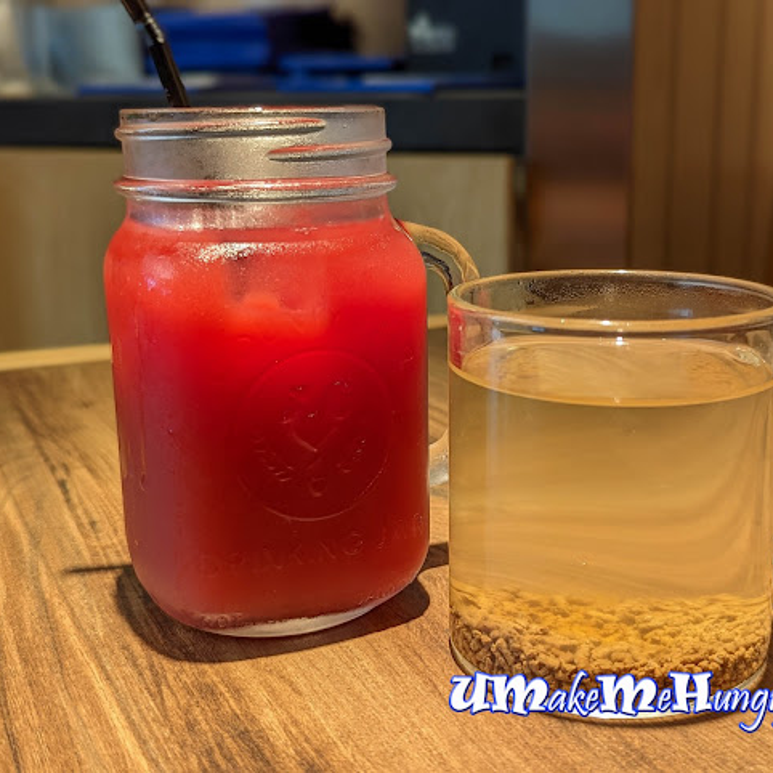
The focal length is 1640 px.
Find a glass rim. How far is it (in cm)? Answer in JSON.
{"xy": [627, 326], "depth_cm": 36.4}
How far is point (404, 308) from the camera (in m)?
0.420
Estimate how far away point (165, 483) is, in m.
0.415
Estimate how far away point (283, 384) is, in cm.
40.4
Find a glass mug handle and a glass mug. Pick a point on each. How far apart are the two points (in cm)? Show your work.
Glass mug handle: at (446, 268), depth ≈ 45.3 cm
Glass mug: at (268, 366), depth ≈ 40.2 cm
Gap in the image plane ≈ 5.2 cm
Depth gap = 45.3 - 40.2 = 5.1 cm
Distance = √(gap in the image plane² + depth gap²) = √(5.2² + 5.1²) = 7.3 cm
